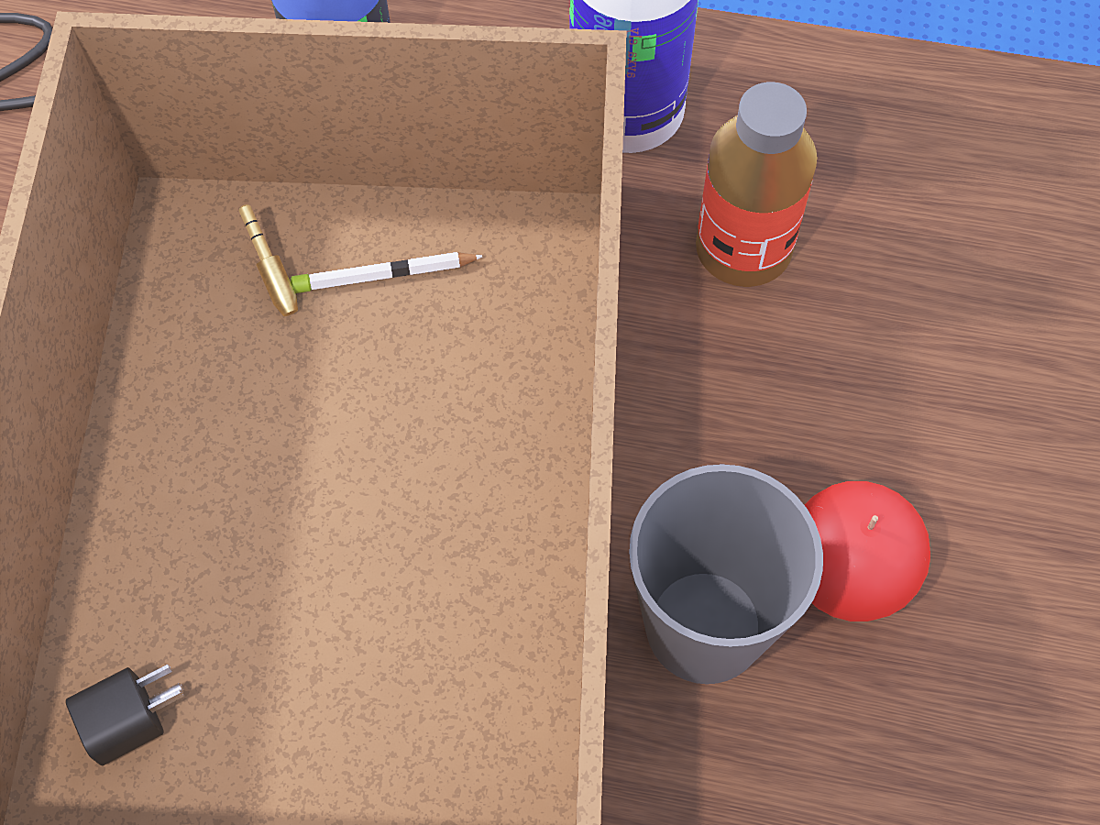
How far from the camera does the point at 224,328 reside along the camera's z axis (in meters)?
0.724

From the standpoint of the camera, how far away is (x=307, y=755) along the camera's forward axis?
0.631 meters

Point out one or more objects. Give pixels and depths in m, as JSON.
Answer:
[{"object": "cup", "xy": [721, 568], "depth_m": 0.658}, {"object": "charger", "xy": [119, 713], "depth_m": 0.612}]

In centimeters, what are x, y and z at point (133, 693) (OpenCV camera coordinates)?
(-17.7, 11.9, 61.6)

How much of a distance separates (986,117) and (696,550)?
31.0cm

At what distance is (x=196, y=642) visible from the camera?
0.653 meters

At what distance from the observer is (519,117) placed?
704 millimetres

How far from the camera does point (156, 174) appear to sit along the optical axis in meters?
0.762

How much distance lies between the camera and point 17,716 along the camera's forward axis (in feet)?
2.065

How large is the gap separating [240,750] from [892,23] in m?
1.316

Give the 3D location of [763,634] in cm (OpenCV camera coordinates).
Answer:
(8.2, 8.5, 55.8)

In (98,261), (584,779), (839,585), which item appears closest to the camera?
(584,779)

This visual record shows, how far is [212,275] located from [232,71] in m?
0.109

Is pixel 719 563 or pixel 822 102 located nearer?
pixel 719 563

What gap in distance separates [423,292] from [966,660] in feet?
1.030

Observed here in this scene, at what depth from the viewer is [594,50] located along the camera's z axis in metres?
0.657

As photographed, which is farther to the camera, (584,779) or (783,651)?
(783,651)

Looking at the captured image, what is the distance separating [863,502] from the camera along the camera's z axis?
2.048 feet
